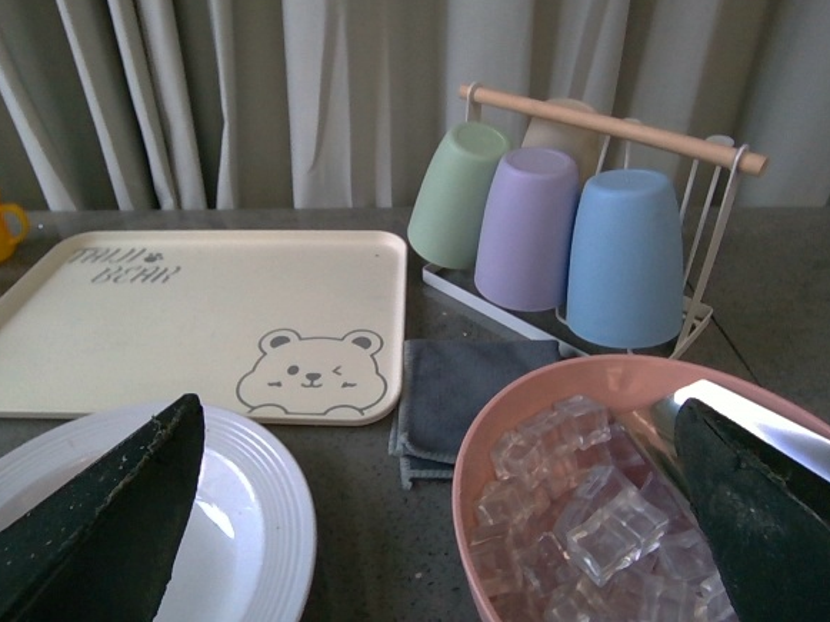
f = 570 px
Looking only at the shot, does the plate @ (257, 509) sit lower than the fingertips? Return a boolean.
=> True
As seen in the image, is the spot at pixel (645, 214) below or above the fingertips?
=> Above
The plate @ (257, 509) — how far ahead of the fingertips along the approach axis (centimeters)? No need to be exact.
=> 14
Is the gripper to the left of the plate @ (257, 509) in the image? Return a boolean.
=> False
